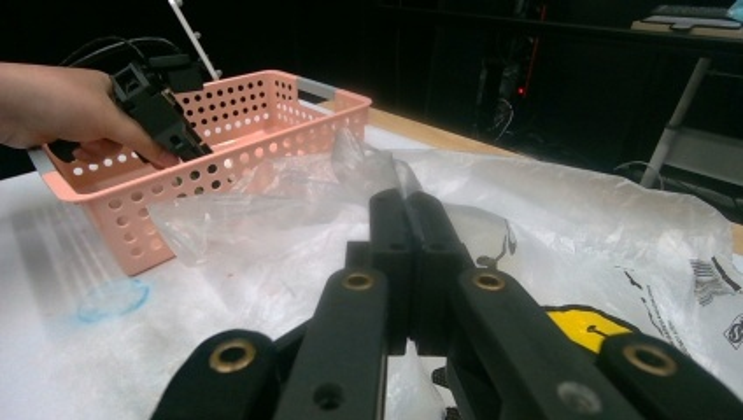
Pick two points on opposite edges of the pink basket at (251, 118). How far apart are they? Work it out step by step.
Physical size ≈ 27.6 cm
Edge pixels: (87, 212), (366, 99)
Apparent size = √((366 − 87)² + (212 − 99)²) = 301 px
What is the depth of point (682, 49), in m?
0.821
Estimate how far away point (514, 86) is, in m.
1.884
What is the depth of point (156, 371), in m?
0.237
